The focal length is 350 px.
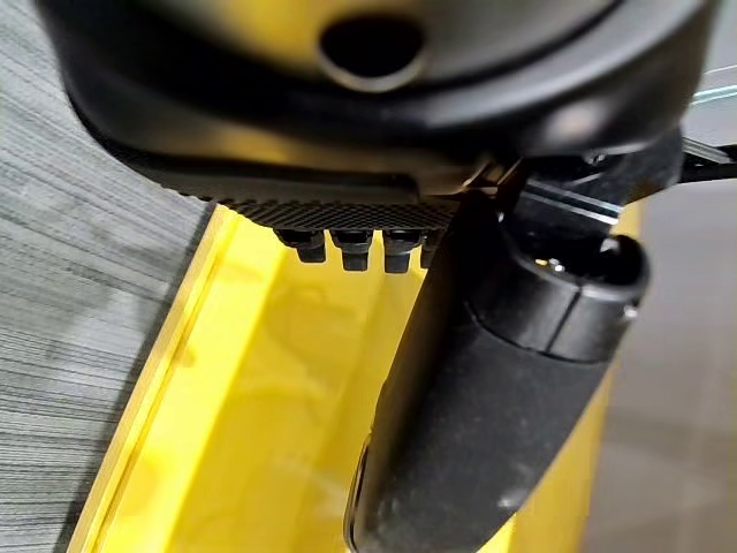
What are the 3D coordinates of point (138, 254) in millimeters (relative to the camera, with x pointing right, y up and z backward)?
(-387, 54, -551)

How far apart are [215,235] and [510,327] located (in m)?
0.464

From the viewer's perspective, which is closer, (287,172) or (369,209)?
(287,172)

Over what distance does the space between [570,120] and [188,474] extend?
533 millimetres

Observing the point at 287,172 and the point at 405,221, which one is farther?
the point at 405,221

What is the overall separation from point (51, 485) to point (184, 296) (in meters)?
0.350

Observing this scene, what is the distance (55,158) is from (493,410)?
655mm

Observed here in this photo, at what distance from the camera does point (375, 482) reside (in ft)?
0.257

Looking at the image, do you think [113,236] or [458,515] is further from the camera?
[113,236]

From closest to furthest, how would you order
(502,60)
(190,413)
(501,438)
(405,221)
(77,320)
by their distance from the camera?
1. (502,60)
2. (501,438)
3. (405,221)
4. (190,413)
5. (77,320)

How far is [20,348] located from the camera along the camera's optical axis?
459mm

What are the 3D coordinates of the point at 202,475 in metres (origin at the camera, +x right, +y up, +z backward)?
(-0.232, -0.238, -0.444)

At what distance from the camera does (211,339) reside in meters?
0.443

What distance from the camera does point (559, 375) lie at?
6.2 cm

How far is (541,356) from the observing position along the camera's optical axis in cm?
6.1

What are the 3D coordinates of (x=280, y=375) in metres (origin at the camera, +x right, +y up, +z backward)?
(-0.153, -0.127, -0.512)

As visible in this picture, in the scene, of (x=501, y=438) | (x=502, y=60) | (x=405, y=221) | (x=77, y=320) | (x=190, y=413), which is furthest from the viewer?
(x=77, y=320)

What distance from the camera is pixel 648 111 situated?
4.8 cm

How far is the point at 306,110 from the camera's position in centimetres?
5.0

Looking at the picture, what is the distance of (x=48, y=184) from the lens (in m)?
0.472

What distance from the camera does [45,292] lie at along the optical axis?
1.559 ft

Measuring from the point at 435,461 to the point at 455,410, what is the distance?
13mm

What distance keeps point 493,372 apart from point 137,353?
0.650 m
